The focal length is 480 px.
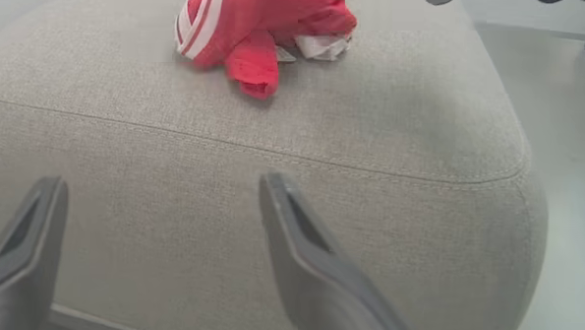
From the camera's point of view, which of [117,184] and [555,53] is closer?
[117,184]

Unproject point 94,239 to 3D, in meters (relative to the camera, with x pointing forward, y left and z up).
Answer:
(0.397, 0.171, -0.067)

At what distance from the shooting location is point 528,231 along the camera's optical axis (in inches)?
15.29

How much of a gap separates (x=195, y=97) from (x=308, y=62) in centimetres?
10.6

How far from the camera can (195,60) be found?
0.389m

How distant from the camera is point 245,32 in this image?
0.373 m

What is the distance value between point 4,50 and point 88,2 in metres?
0.130

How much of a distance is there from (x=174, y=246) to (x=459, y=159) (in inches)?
8.82

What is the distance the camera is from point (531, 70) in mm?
1518

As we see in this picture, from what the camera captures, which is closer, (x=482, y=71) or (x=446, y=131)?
(x=446, y=131)

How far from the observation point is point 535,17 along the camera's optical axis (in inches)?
66.29

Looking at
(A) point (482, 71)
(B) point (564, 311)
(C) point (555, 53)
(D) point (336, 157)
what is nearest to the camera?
(D) point (336, 157)

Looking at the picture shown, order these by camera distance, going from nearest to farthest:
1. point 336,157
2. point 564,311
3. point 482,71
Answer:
1. point 336,157
2. point 482,71
3. point 564,311

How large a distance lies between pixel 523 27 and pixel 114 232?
5.521ft

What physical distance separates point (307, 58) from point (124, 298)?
0.276 metres

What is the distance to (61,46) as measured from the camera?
16.52 inches

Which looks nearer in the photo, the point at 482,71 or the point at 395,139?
the point at 395,139

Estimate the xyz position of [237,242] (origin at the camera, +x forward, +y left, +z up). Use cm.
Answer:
(37.7, 4.3, -6.1)

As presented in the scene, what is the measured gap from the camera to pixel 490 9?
1.709m

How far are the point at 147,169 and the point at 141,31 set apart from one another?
163 mm

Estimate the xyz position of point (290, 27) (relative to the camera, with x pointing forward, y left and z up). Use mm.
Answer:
(395, 2, 111)

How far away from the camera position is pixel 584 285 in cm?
82.6

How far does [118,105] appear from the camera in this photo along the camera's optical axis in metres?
0.375
